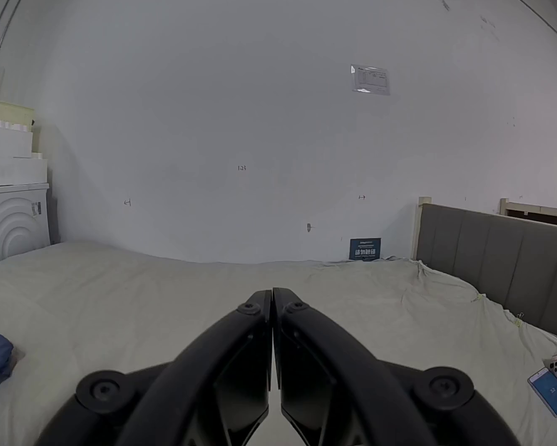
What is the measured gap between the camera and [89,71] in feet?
3.201

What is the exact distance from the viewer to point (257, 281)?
941 mm

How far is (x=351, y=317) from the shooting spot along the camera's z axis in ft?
2.201

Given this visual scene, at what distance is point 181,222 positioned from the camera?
116.6 centimetres

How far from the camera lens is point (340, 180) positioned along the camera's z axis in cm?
115.3

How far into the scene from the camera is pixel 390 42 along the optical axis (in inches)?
39.80

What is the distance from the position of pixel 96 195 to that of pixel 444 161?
6.753ft

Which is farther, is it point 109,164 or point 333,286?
point 109,164

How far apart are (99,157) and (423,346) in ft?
5.470

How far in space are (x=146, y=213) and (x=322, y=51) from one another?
1283mm

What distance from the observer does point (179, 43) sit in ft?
3.222

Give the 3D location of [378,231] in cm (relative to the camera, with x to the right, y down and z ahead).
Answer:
(53.2, 5.7, 120.8)

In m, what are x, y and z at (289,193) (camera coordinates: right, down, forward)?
(0.052, -0.143, 1.156)

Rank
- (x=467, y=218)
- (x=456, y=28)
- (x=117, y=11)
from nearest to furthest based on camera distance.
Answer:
1. (x=467, y=218)
2. (x=117, y=11)
3. (x=456, y=28)

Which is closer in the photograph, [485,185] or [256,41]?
[256,41]

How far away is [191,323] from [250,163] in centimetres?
77.8

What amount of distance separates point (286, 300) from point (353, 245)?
1.188 metres

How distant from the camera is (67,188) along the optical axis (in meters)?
1.113

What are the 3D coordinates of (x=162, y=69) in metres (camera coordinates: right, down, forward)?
(-0.644, -0.815, 1.009)

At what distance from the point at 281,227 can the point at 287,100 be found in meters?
0.637

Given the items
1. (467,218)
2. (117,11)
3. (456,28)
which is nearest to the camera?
(467,218)

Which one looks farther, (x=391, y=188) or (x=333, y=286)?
(x=391, y=188)

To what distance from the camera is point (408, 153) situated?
3.731 feet
